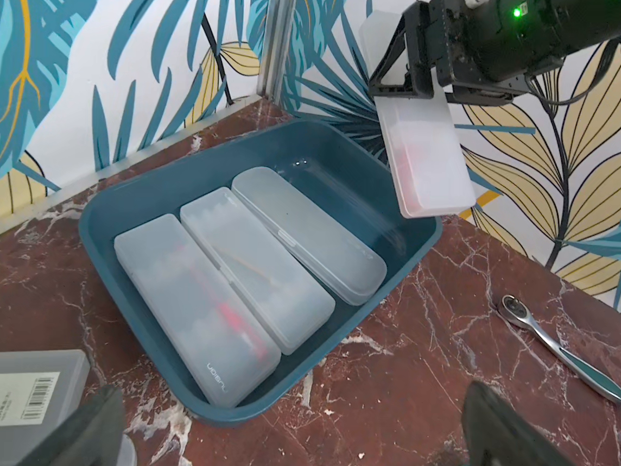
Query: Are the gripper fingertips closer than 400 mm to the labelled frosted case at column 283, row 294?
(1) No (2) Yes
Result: 2
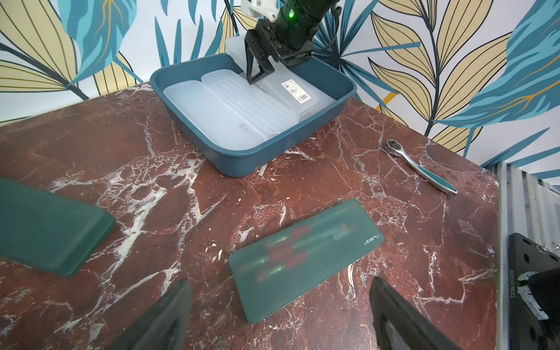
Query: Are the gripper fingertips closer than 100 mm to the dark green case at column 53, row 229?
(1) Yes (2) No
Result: 2
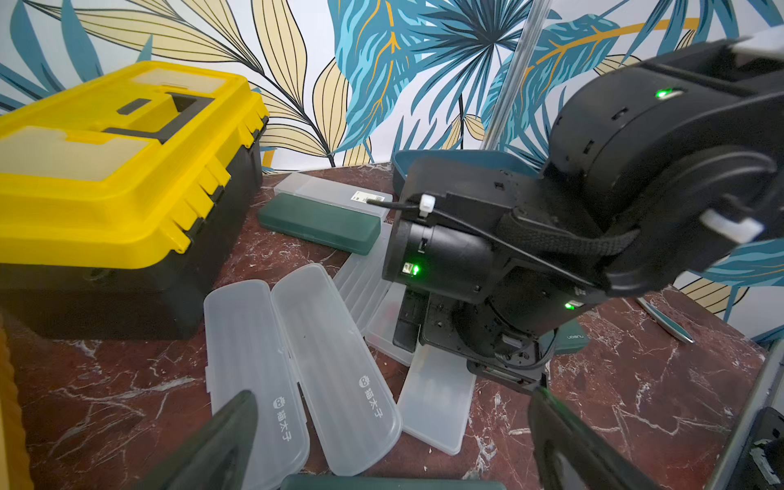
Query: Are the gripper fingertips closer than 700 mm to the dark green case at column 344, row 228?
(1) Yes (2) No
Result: 1
